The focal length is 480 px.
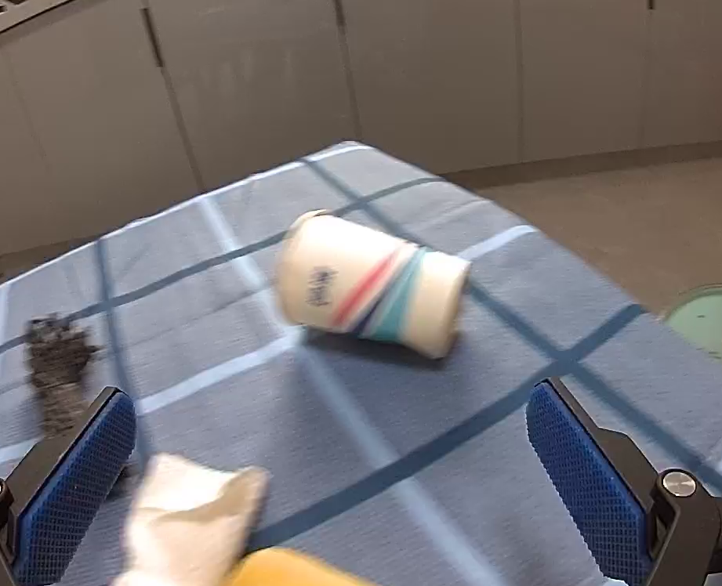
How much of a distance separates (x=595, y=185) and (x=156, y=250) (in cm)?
124.3

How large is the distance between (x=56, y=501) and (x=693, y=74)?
158.0cm

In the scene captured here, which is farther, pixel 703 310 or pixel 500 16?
pixel 500 16

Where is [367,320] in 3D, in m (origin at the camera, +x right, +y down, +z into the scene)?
(0.003, 0.013, 0.236)

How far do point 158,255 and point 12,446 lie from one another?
18.9 cm

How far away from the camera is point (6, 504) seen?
2.36 inches

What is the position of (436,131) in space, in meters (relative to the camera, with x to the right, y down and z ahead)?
(0.192, -0.401, 1.154)

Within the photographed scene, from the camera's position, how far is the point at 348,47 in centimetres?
99.6

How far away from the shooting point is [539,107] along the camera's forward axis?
1126 mm

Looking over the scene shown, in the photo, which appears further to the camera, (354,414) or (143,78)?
(143,78)

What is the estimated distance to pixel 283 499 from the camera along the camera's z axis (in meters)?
0.204

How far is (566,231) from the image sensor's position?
1.118m

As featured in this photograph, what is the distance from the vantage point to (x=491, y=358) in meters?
0.250

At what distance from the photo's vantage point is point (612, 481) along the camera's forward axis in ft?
0.243

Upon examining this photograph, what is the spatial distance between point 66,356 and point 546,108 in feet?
3.981

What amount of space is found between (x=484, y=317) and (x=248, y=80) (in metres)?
0.964

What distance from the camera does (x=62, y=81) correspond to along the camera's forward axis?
95.1 centimetres

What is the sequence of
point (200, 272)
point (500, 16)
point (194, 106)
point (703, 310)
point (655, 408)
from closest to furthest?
1. point (655, 408)
2. point (200, 272)
3. point (703, 310)
4. point (500, 16)
5. point (194, 106)

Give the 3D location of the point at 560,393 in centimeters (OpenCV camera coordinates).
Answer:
(4.5, 2.3, 10.1)

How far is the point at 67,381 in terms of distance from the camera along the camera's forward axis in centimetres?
23.8

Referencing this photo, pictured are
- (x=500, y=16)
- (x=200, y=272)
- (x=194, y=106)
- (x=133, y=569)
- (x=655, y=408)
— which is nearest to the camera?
(x=133, y=569)

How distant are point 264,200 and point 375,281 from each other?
20.8 centimetres

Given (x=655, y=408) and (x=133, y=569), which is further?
(x=655, y=408)
